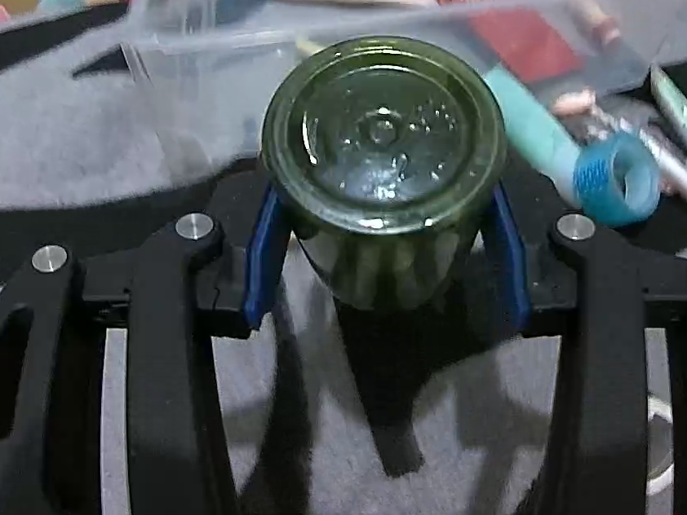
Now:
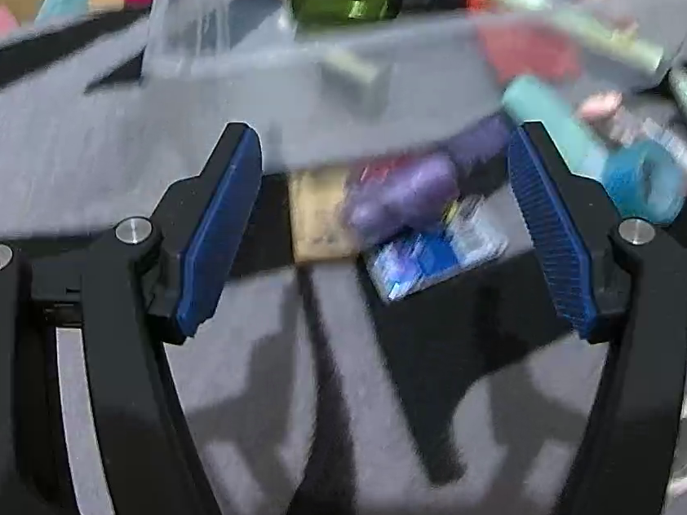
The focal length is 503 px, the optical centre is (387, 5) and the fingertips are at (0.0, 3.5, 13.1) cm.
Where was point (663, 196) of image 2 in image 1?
[637, 195]
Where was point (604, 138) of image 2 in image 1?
[574, 136]
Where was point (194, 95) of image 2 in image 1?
[176, 82]
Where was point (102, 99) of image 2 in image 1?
[88, 84]
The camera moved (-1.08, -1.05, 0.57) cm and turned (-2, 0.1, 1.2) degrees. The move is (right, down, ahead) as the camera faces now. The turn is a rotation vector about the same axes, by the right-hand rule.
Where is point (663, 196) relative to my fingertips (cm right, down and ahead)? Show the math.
Match in image 1: (637, 195)
Lens distortion: too large to triangulate
Depth ≈ 17.5 cm
Right of the camera ≈ 11.5 cm
Down from the camera ≈ 8.0 cm
From the fingertips = (right, down, depth) - fingertips = (11.5, 8.0, 17.5) - (0.0, 3.5, 13.1) = (11.5, 4.5, 4.4) cm
Is that point where the fingertips would close? no
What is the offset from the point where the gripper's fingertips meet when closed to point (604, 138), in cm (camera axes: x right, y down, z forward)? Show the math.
Match in image 1: (574, 136)
Lens distortion: too large to triangulate
Depth ≈ 21.4 cm
Right of the camera ≈ 10.2 cm
Down from the camera ≈ 6.3 cm
From the fingertips = (right, down, depth) - fingertips = (10.2, 6.3, 21.4) - (0.0, 3.5, 13.1) = (10.2, 2.8, 8.3) cm
Is that point where the fingertips would close? no
